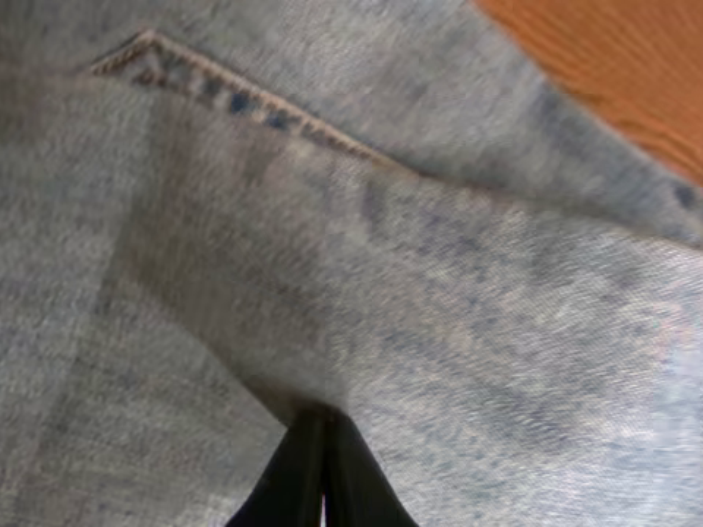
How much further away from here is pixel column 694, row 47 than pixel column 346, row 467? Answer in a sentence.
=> In this image, pixel column 694, row 47 is behind pixel column 346, row 467 by roughly 23.2cm.
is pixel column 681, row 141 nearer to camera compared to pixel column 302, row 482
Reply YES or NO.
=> NO
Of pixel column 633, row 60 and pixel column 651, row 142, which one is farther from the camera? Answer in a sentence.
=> Comparing how far pixel column 651, row 142 and pixel column 633, row 60 are from the camera, the farther is pixel column 651, row 142.
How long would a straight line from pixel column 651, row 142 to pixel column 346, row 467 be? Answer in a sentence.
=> As the crow flies, pixel column 651, row 142 to pixel column 346, row 467 is 33.7cm.
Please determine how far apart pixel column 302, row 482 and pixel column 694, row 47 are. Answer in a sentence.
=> The distance of pixel column 302, row 482 from pixel column 694, row 47 is about 36.0cm.
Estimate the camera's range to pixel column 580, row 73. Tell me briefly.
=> The depth of pixel column 580, row 73 is 23.9cm.
